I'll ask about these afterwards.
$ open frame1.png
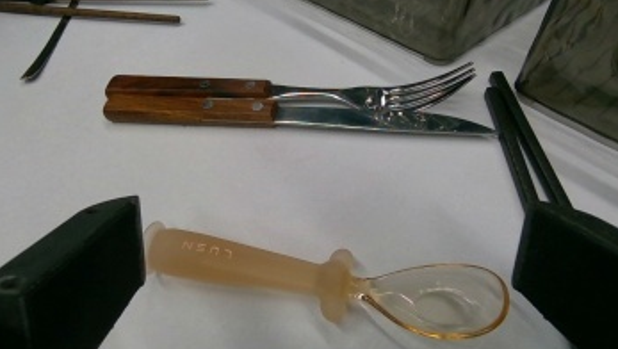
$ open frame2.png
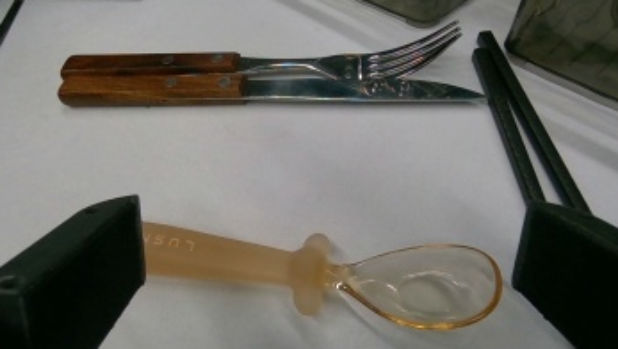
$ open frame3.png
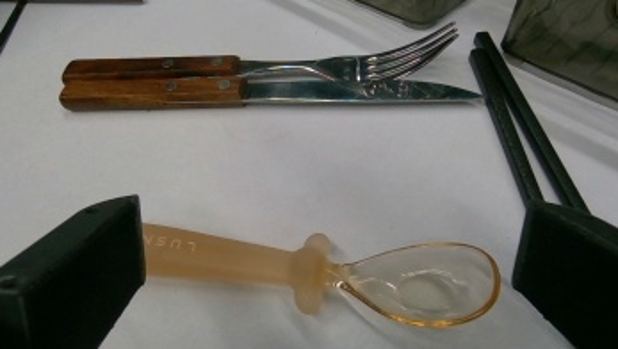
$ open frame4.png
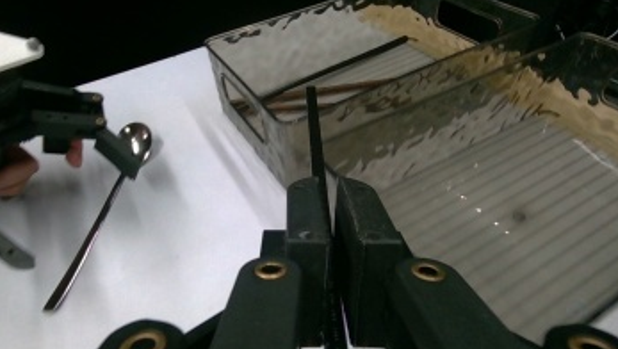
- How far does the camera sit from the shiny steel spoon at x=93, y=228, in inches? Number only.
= 11.6
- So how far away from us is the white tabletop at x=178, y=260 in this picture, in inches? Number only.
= 10.8
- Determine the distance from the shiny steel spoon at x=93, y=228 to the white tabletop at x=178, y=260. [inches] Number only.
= 3.2
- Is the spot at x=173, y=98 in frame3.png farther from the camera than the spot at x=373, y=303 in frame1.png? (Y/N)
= Y
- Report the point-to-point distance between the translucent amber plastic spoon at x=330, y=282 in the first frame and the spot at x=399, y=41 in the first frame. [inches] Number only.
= 6.4
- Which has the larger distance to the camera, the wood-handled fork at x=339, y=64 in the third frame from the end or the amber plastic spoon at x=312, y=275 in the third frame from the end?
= wood-handled fork
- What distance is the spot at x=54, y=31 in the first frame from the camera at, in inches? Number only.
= 11.2
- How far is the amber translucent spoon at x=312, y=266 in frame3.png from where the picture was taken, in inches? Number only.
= 4.8
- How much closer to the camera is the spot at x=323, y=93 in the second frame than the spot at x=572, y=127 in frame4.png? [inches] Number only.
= 6.9
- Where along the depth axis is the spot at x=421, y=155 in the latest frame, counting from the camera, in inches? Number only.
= 12.3
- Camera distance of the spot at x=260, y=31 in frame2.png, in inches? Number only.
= 8.7
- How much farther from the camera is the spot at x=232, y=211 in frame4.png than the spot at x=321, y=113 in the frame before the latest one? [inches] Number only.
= 5.0
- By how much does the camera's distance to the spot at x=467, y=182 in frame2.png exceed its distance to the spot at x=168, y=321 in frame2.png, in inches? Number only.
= 0.9
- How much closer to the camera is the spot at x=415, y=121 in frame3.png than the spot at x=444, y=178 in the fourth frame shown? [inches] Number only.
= 5.8
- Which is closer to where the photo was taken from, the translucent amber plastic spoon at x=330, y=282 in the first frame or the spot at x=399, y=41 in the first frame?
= translucent amber plastic spoon at x=330, y=282 in the first frame
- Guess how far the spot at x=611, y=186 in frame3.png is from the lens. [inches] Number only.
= 5.7
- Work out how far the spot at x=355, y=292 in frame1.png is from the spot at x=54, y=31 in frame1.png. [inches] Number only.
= 11.8
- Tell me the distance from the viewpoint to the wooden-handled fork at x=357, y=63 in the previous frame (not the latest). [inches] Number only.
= 7.6
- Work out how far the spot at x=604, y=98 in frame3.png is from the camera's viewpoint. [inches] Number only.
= 6.6
